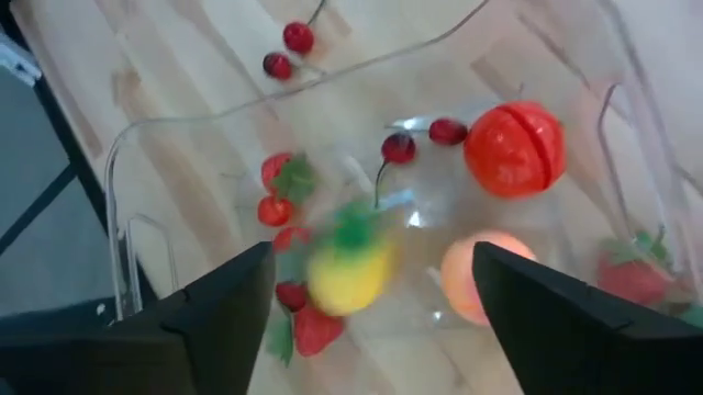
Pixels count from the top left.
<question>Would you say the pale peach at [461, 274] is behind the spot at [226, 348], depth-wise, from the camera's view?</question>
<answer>Yes</answer>
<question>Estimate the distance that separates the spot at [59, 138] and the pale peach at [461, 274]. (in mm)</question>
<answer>Approx. 415 mm</answer>
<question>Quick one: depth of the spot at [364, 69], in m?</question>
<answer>Approx. 0.27 m</answer>
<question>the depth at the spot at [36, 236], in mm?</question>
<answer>Approx. 371 mm</answer>
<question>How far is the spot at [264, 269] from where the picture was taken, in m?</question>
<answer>Approx. 0.09 m</answer>
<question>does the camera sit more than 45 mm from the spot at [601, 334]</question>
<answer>Yes</answer>
